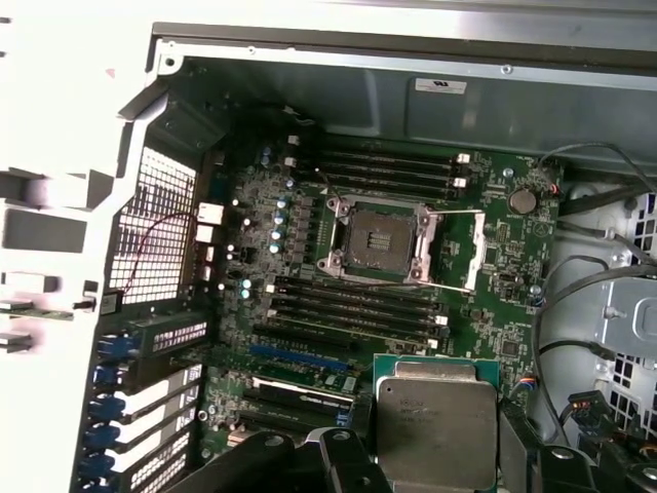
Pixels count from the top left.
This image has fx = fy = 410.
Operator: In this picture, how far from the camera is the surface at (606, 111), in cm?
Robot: 24.3 cm.
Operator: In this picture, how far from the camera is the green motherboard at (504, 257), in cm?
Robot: 33.4 cm.
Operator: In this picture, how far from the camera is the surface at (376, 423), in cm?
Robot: 14.5 cm.
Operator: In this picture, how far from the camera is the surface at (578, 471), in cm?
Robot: 9.9 cm.
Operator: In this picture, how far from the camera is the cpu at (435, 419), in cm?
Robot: 14.4 cm.
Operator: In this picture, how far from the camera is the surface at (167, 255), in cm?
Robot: 32.4 cm.
